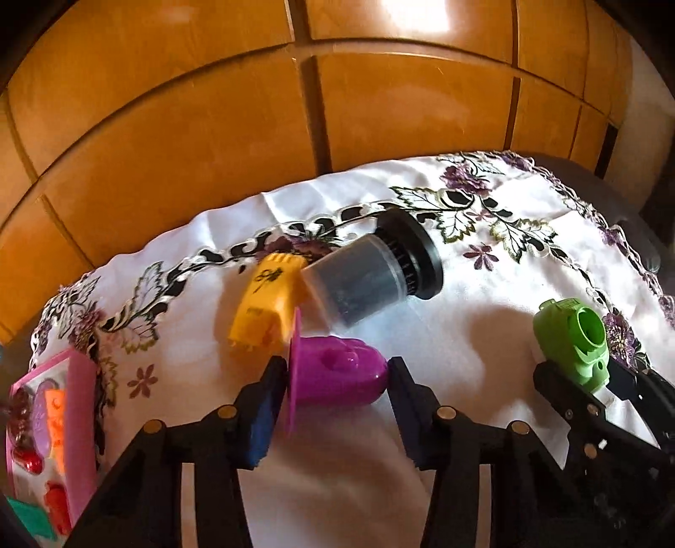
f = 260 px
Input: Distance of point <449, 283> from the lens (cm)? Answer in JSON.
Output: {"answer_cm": 16.6}
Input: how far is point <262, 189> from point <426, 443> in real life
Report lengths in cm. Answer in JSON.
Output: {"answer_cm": 32.7}
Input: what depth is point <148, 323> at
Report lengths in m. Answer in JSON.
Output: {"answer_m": 0.159}
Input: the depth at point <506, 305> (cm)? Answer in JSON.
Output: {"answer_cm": 14.9}
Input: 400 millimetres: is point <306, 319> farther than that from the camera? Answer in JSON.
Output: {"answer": false}
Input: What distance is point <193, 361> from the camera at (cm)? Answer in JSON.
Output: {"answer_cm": 13.6}
